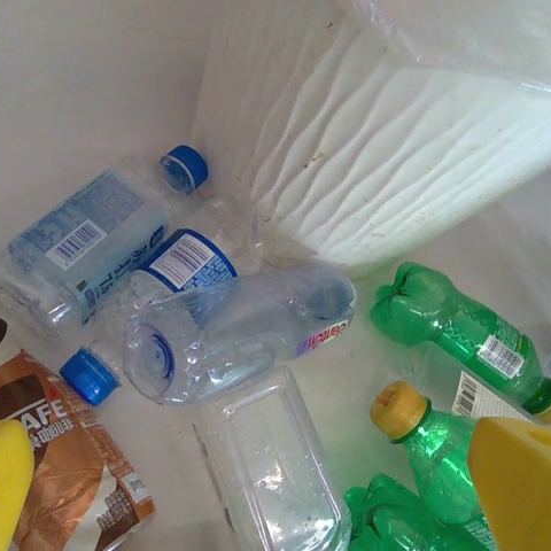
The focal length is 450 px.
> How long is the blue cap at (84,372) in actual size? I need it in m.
The physical length of the blue cap at (84,372) comes to roughly 0.029 m.
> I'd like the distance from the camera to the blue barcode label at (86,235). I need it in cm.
Measured from the camera, the blue barcode label at (86,235) is 25.7 cm away.
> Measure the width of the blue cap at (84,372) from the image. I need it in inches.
A grasp on the blue cap at (84,372) requires a jaw opening of about 0.8 in.
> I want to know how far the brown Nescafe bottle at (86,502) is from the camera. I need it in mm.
The brown Nescafe bottle at (86,502) has a depth from the camera of 201 mm.
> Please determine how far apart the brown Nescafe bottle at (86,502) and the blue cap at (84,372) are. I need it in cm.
Measured point to point, the brown Nescafe bottle at (86,502) and the blue cap at (84,372) are 6.8 cm apart.
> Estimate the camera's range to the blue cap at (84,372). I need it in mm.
The estimated depth of the blue cap at (84,372) from the camera is 246 mm.
